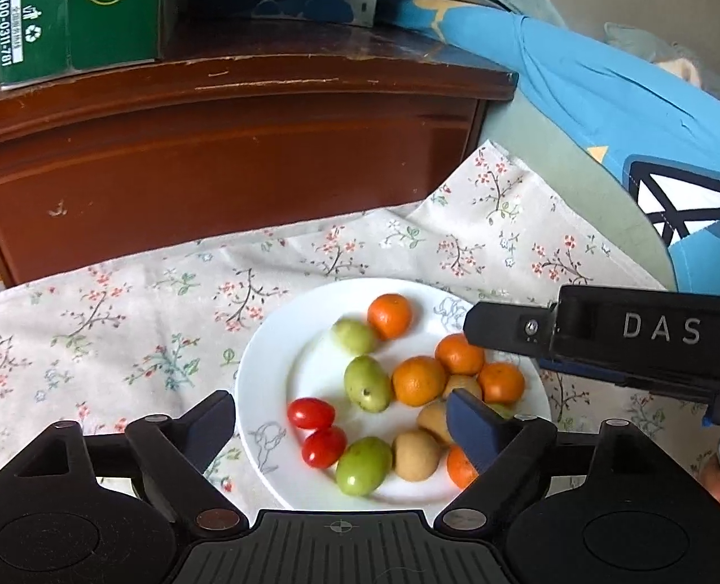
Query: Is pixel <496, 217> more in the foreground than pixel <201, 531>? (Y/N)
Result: N
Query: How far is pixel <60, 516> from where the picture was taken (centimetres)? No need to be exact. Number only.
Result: 5
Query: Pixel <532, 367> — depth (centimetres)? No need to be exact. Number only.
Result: 29
